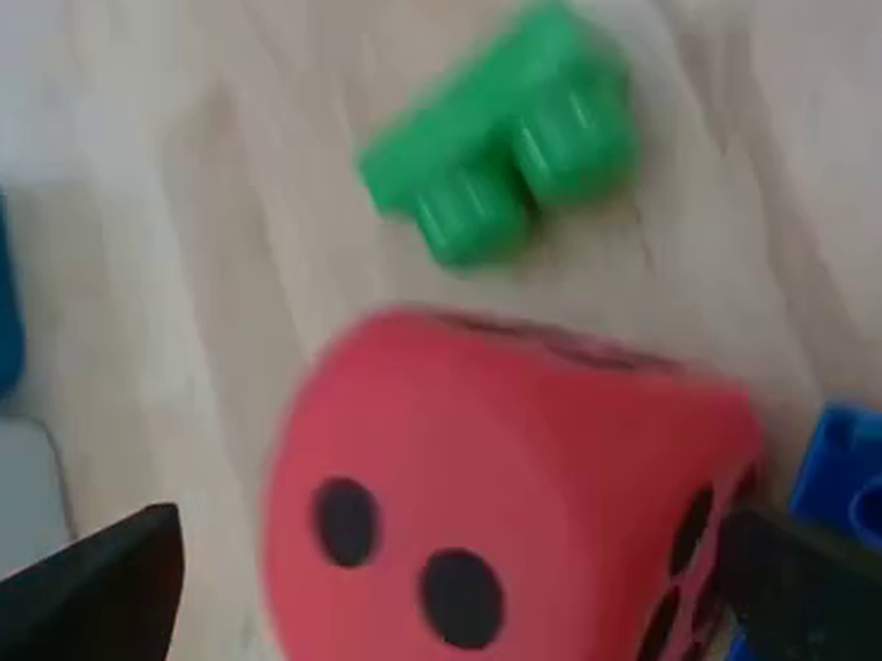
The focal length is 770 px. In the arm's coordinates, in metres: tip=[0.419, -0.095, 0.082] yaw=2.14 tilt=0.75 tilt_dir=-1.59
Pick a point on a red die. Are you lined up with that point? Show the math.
Red die: pixel (500, 550)
Where the gripper would land if lowered straight down: (500, 516)
Offset right in the image ≈ 0.000 m
Offset up in the image ≈ -0.004 m
Image right, in the arm's axes = (cos(yaw), sin(yaw)) = (cos(2.14), sin(2.14)) = (-0.539, 0.842)
Image up, in the arm's axes = (-sin(yaw), cos(yaw)) = (-0.842, -0.539)
Move = offset right · image right + offset up · image up = 0.000 · (-0.539, 0.842) + (-0.004) · (-0.842, -0.539) = (0.003, 0.002) m
New position = tip + move = (0.419, -0.095) + (0.003, 0.002) = (0.422, -0.093) m
Distance to move = √(0.003² + 0.002²) = 0.004 m
Lined up (within 0.02 m)? 0.004 < 0.02, so yes
